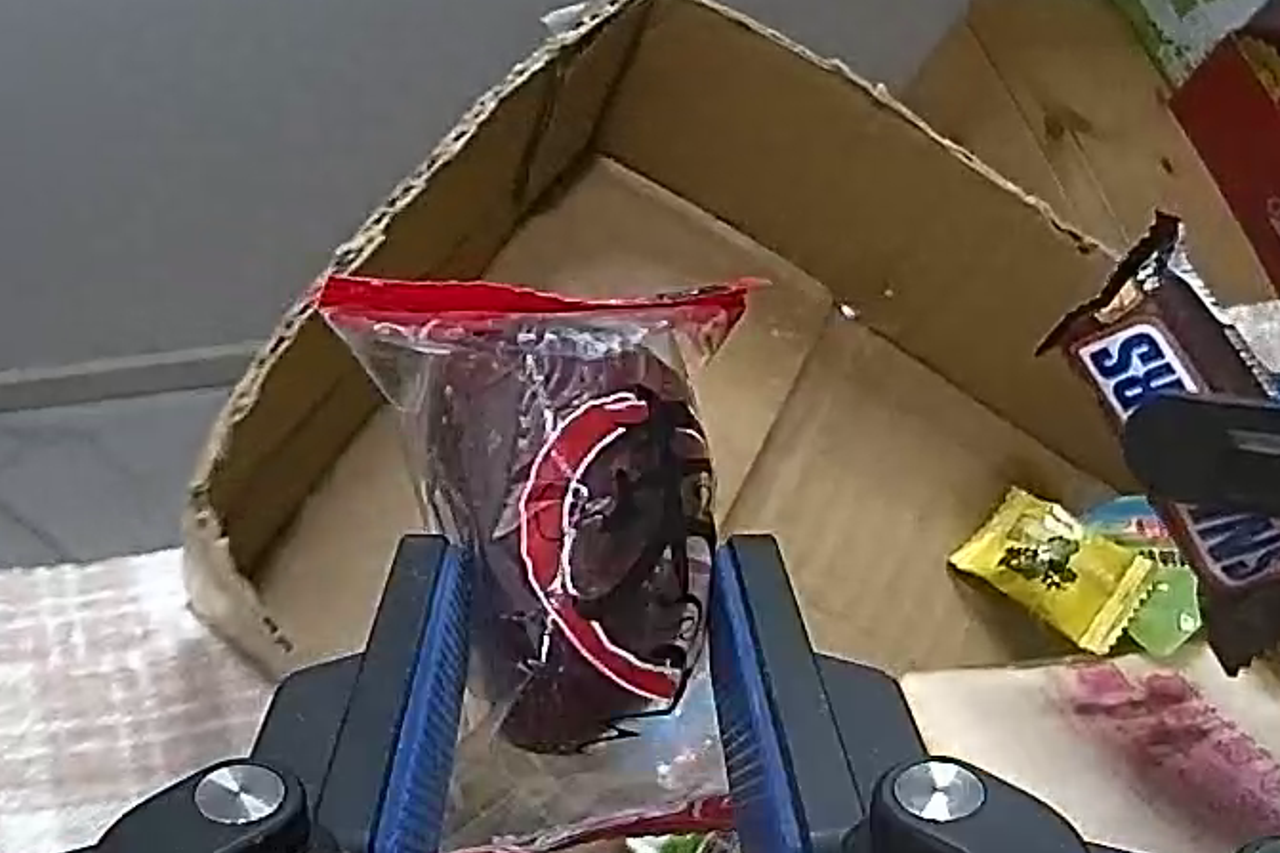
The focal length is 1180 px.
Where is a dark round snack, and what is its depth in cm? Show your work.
Pixel: (563, 451)
Edges: (533, 325), (628, 722)
Size in pixels = √((628 − 533)² + (722 − 325)²) = 408 px
Physical size ≈ 4.1 cm
Distance = focal length × physical size / size in pixels = 1180 × 4.1 / 408 = 11.9 cm
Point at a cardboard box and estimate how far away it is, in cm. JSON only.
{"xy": [668, 142], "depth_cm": 28.7}
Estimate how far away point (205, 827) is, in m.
0.07
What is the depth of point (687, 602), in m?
0.11
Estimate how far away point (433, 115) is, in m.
0.74
